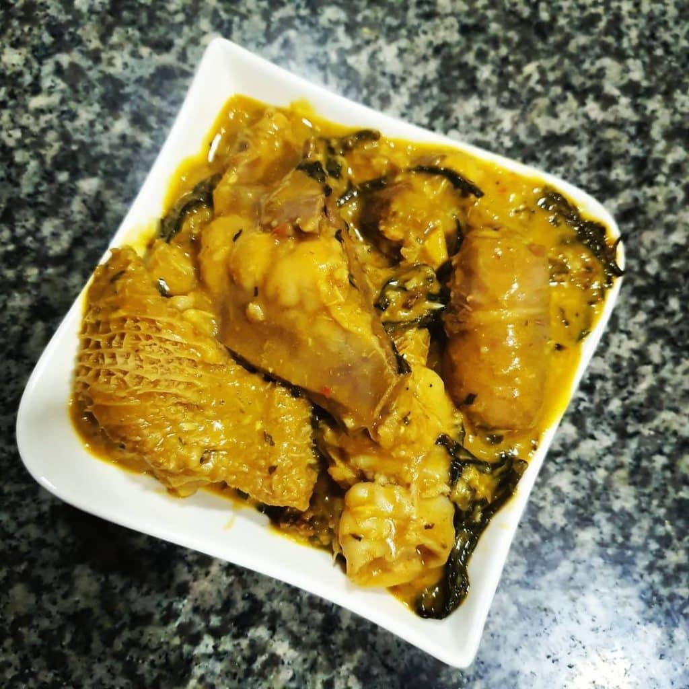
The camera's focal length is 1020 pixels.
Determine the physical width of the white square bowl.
0.195 m
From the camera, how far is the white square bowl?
0.368 m
